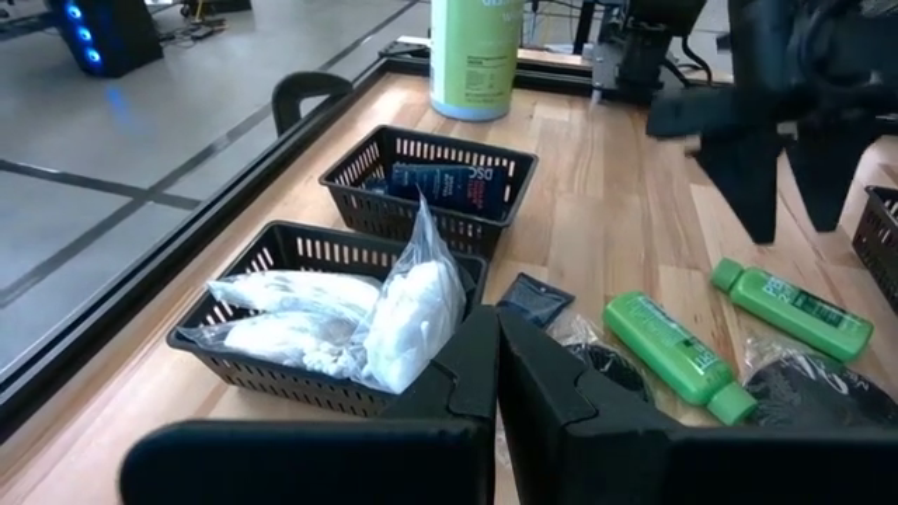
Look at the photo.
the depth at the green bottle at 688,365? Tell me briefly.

The depth is 10 inches.

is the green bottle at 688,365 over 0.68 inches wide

Yes

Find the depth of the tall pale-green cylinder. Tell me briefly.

About 19 inches.

